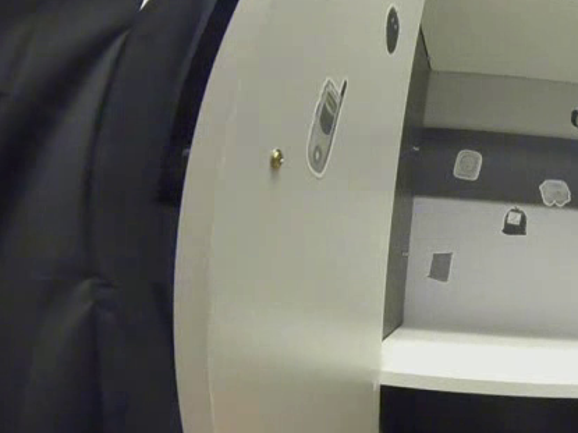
nearest to cam (the spot at pixel (x=379, y=209)|the spot at pixel (x=209, y=283)): spot at pixel (x=209, y=283)
the spot at pixel (x=447, y=387) camera range (centimetres): 32.0
nearest pick (the spot at pixel (x=366, y=421), the spot at pixel (x=128, y=416)): spot at pixel (x=366, y=421)
depth reading for the spot at pixel (x=438, y=151) (centimetres): 58.3
sensor-to-spot at pixel (x=539, y=217) distance (centimetres): 52.2
straight-line distance the spot at pixel (x=128, y=416) to the spot at pixel (x=379, y=209) (centimetres): 76.6
